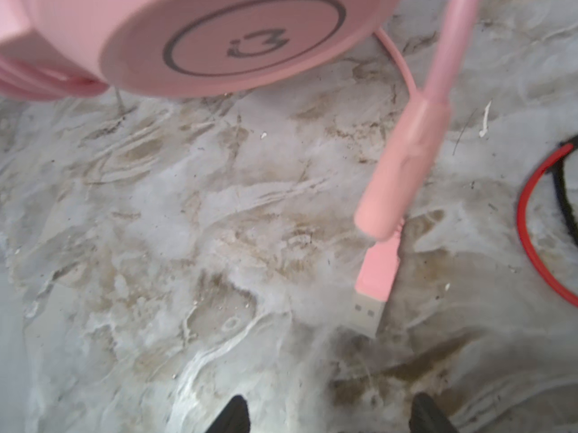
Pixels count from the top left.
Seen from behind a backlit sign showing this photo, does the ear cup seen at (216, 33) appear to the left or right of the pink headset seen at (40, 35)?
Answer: left
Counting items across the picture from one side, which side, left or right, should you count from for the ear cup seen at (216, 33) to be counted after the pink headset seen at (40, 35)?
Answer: left
